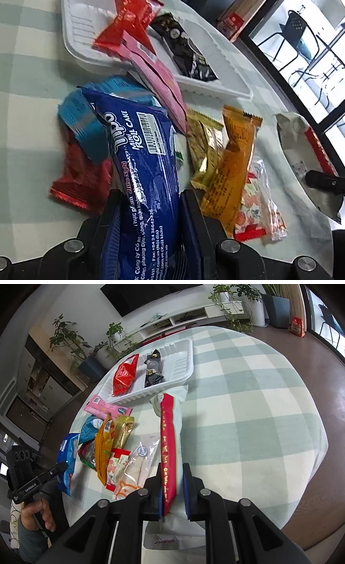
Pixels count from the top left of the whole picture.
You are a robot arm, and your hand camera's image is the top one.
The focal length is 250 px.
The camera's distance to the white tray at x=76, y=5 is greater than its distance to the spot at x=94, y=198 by 16.1 centimetres.
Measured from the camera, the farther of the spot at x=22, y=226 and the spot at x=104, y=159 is the spot at x=104, y=159.
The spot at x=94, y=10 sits 34.1 centimetres from the camera.
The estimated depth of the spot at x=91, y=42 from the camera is 28.5 centimetres.
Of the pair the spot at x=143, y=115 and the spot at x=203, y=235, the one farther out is the spot at x=143, y=115.
